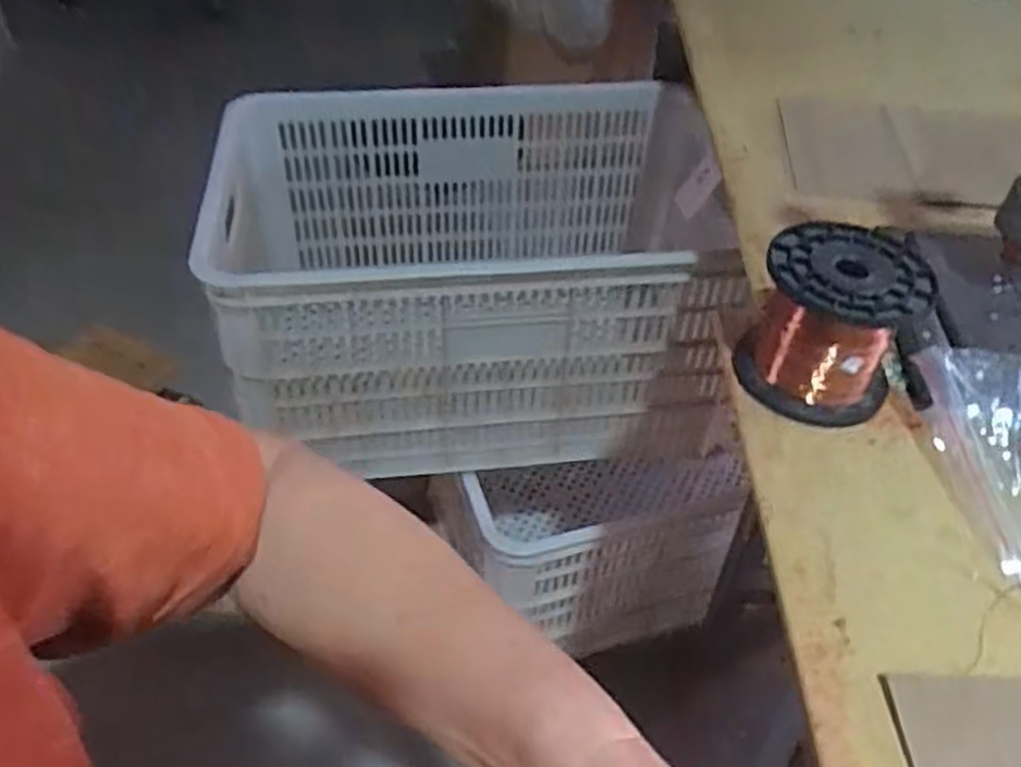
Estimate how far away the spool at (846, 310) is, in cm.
52.8
